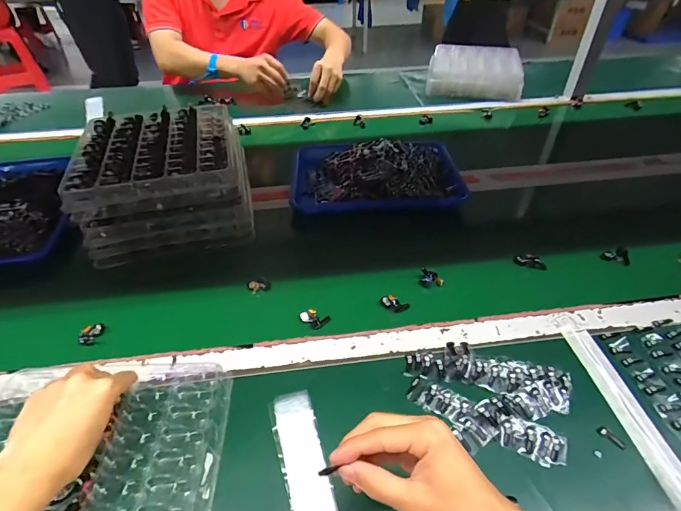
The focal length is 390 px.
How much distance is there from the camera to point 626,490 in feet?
1.272

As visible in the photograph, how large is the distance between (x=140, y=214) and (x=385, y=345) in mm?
421

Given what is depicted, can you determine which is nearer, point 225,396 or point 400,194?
point 225,396

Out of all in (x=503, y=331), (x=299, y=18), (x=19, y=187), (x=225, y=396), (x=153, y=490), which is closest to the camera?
(x=153, y=490)

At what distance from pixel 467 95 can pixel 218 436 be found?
1.071 m

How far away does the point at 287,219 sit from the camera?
737mm

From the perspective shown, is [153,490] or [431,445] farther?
[153,490]

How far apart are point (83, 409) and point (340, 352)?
28.0cm

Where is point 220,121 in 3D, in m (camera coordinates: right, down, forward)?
(-0.229, -0.256, 0.749)

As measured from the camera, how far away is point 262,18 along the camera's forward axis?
126.2 cm

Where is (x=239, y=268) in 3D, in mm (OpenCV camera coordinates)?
(-201, 26, 784)

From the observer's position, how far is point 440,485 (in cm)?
28.1

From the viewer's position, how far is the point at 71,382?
35.7 centimetres

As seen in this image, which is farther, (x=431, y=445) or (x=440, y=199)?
(x=440, y=199)

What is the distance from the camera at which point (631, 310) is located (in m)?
0.549

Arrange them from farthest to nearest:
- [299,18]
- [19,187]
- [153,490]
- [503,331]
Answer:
[299,18], [19,187], [503,331], [153,490]

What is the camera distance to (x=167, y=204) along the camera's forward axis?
25.32 inches

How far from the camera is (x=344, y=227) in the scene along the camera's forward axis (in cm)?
76.2

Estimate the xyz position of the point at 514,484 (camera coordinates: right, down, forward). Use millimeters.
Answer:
(174, 229, 393)

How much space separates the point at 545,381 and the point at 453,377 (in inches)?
4.16

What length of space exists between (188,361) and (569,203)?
1.138 m

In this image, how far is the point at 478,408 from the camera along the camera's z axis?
43.9 cm

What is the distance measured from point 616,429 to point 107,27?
2.552 meters
